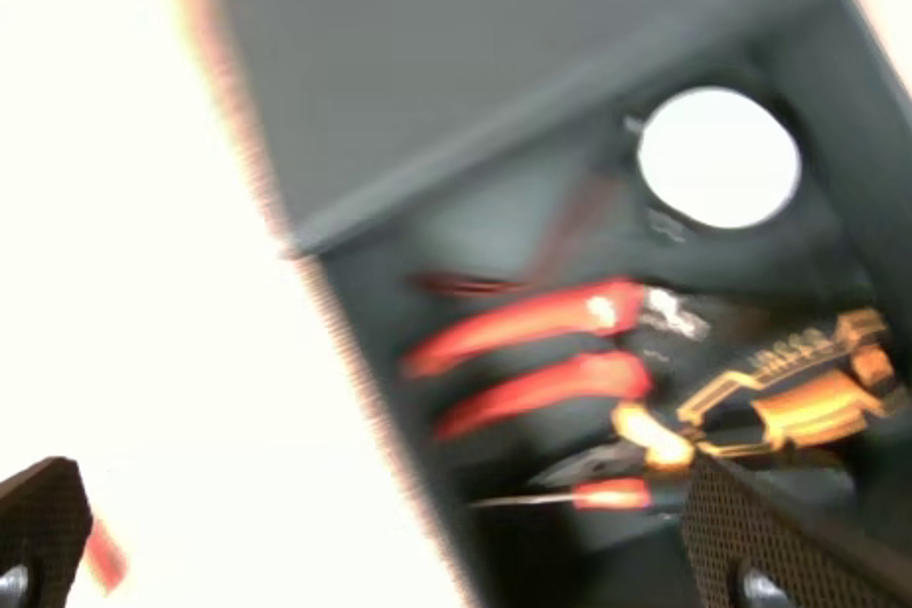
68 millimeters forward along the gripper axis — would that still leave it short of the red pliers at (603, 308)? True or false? True
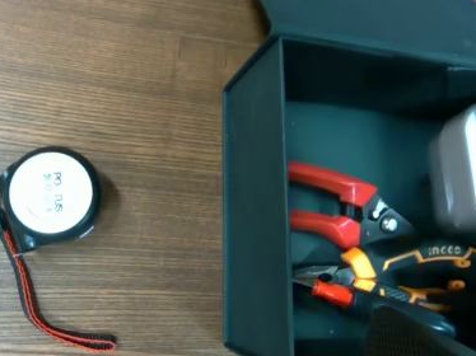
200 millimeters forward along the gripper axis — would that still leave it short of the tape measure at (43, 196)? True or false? False
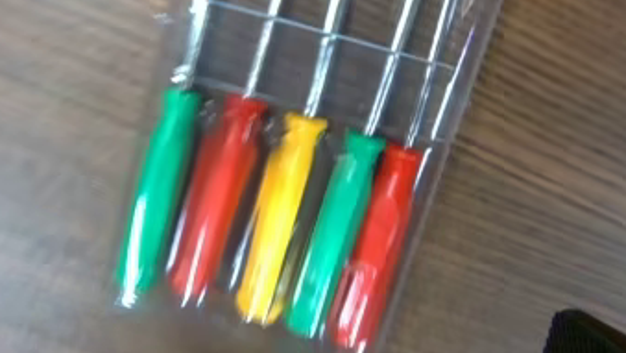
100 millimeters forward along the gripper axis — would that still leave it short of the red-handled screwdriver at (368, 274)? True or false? False
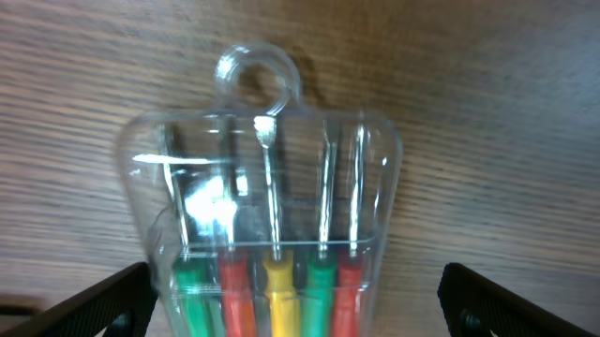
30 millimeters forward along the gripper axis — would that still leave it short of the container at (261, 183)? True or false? False
